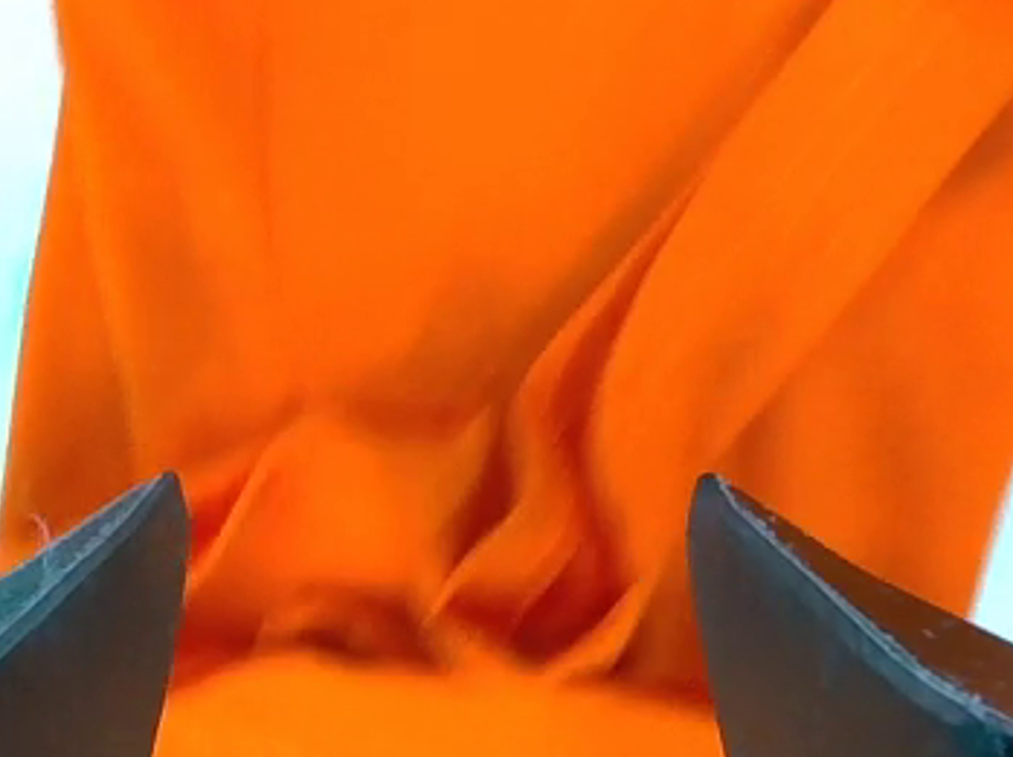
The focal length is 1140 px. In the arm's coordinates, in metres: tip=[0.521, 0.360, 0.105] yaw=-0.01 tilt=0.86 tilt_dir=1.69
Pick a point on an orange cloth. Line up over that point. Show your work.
Orange cloth: at (610, 68)
Where the gripper would land: (489, 456)
Error right in the picture ≈ 0.023 m
Error up in the picture ≈ 0.072 m
Picture right, in the arm's axes = (cos(yaw), sin(yaw)) = (cos(-0.01), sin(-0.01)) = (1.000, -0.010)
Picture up, in the arm's axes = (-sin(yaw), cos(yaw)) = (0.010, 1.000)
Move = error right · picture right + error up · picture up = 0.023 · (1.000, -0.010) + 0.072 · (0.010, 1.000) = (0.024, 0.072) m
Target = tip + move = (0.521, 0.360) + (0.024, 0.072) = (0.545, 0.432) m
Distance to move = √(0.024² + 0.072²) = 0.076 m
Lined up to begin with (within 0.02 m)? 0.076 ≥ 0.02, so no
